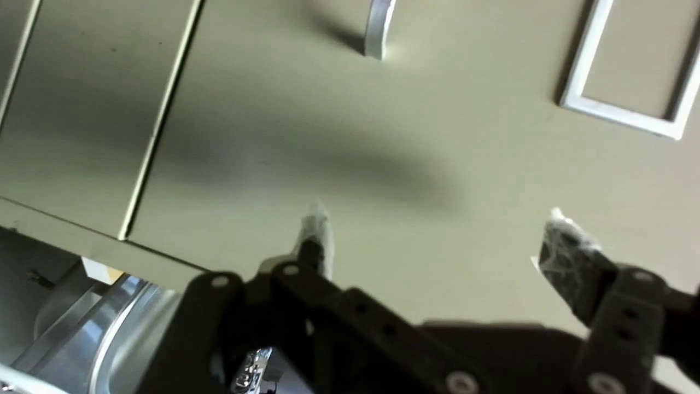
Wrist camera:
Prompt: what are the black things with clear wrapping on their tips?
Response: Gripper fingers

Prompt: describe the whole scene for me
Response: A black two-fingered gripper, with clear material wrapped on its fingertips, is in front of a beige-grey panelled surface. A curved metal piece is at the top and a rectangular metal frame is at the upper right. Shiny metal surfaces show at the lower left.

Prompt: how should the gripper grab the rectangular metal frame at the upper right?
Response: Pinch one of its straight bars

Prompt: How far from the camera would you say pixel (40, 232) is (millimetres)? Leave out the unit.
Response: 206

Prompt: What's the distance to pixel (586, 157) from the camera position (millimetres)? Leave out the unit.
Response: 186

Prompt: Check whether the distance from the camera to pixel (431, 302) is below 90mm.
Response: no

Prompt: Looking from the camera, how much further away is the handle at (379, 30) than pixel (646, 370) (millimetres)? Leave out the unit.
Response: 98

